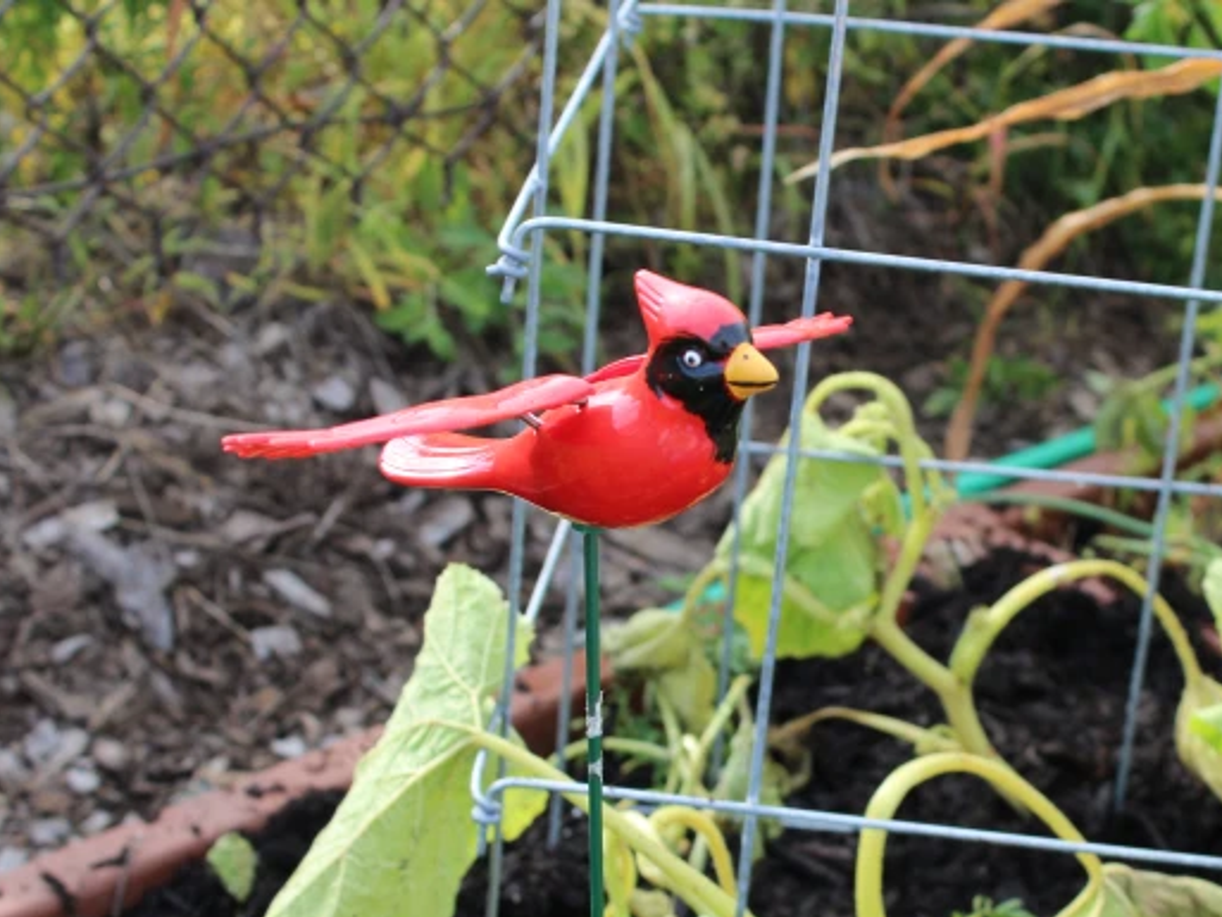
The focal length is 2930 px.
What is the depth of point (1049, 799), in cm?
131.7
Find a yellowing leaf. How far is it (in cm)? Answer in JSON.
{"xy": [391, 827], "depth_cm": 98.5}
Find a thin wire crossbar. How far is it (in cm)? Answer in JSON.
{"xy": [1030, 275], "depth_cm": 90.7}
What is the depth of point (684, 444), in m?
0.793
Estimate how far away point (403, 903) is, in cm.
99.1
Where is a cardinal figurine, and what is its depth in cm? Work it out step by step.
Location: (591, 420)
Opposite edges: (229, 448), (849, 325)
Apparent span = sqrt((849 - 229)**2 + (448 - 325)**2) = 632 px
True span ~ 17.1 cm
Depth = focal length * true span / apparent span = 2930 * 17.1 / 632 = 79.3 cm
